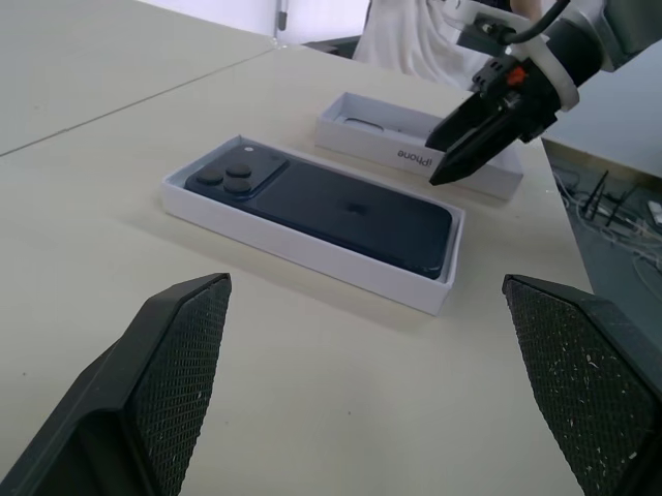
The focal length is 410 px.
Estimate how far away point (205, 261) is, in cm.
22.0
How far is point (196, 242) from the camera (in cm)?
23.2
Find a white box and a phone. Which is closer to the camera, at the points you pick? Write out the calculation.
White box: at (424, 293), depth ~ 21.3 cm
Phone: at (398, 229), depth ~ 24.1 cm
Depths: 21.3 < 24.1
Closer to the camera: white box
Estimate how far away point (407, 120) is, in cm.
42.3
